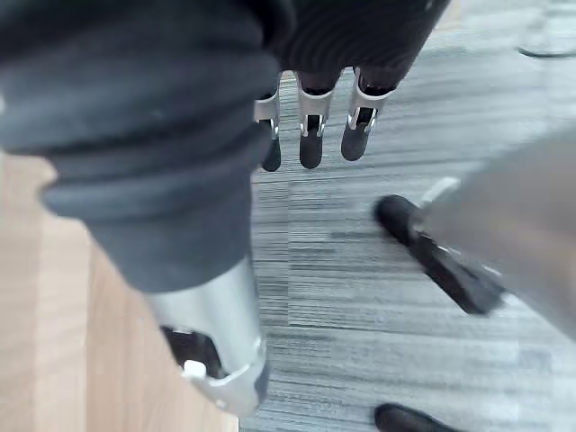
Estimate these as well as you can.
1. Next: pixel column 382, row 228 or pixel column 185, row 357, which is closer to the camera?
pixel column 185, row 357
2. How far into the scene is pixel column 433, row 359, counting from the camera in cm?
51.1 cm
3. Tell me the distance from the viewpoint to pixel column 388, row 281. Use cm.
54.7 cm
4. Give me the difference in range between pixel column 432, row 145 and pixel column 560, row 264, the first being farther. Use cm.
37.0 cm
